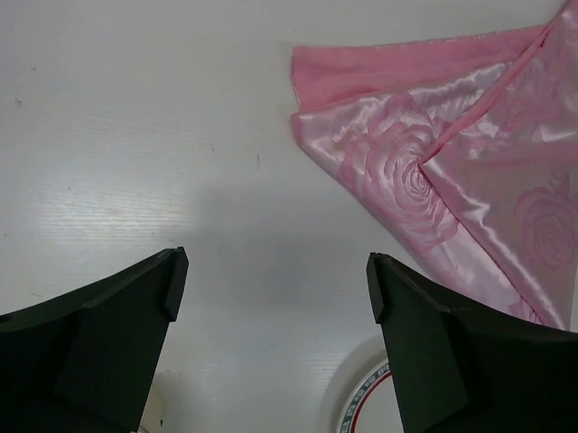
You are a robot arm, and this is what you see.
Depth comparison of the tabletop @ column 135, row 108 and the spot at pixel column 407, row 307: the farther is the tabletop @ column 135, row 108.
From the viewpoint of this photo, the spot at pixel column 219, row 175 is 13.4 in away.
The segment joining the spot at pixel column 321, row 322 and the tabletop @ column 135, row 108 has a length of 10.8 in.
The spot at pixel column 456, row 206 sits 14.8 in from the camera.
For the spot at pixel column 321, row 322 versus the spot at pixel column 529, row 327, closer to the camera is the spot at pixel column 529, row 327.
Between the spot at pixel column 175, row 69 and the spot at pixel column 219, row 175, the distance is 4.3 in.
